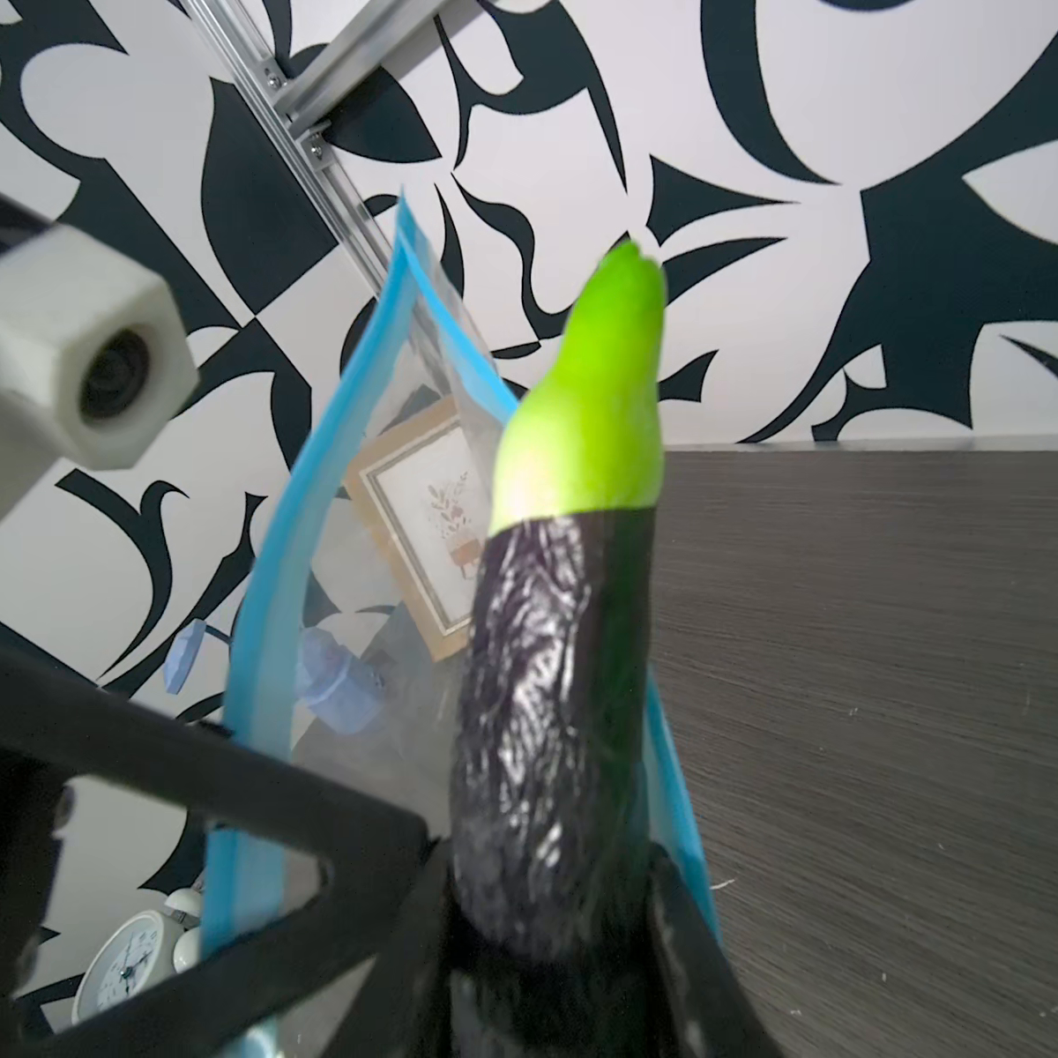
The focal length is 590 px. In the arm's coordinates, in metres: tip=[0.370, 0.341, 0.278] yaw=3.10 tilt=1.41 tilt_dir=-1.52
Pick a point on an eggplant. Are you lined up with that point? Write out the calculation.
Eggplant: pixel (548, 795)
Going straight down, the gripper lands at: (559, 872)
Gap right in the image ≈ 0.015 m
Gap up in the image ≈ -0.008 m (measured parallel to the ground, though from here the point appears above the landing spot)
Image right, in the arm's axes = (cos(yaw), sin(yaw)) = (cos(3.10), sin(3.10)) = (-0.999, 0.042)
Image up, in the arm's axes = (-sin(yaw), cos(yaw)) = (-0.042, -0.999)
Move = gap right · image right + gap up · image up = 0.015 · (-0.999, 0.042) + (-0.008) · (-0.042, -0.999) = (-0.015, 0.009) m
Goal = tip + move = (0.370, 0.341) + (-0.015, 0.009) = (0.355, 0.350) m
Distance to move = √((-0.015)² + 0.009²) = 0.017 m
Lined up (within 0.02 m)? 0.017 < 0.02, so yes
